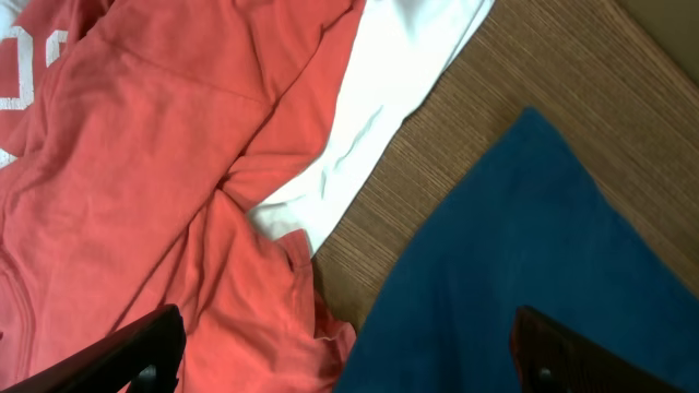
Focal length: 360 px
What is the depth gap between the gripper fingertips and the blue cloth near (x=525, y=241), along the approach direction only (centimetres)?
15.3cm
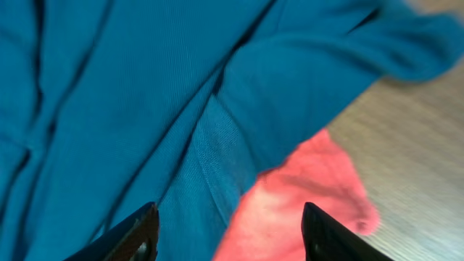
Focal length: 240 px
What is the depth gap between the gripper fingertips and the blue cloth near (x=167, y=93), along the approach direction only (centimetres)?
5.8cm
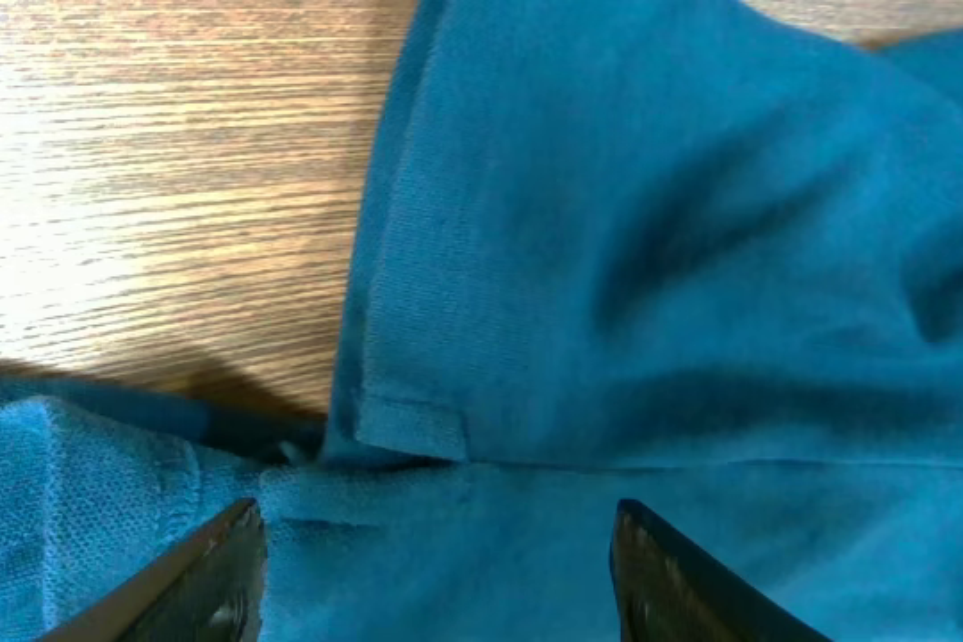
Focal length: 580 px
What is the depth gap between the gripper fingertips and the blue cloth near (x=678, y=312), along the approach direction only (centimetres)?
7.7cm
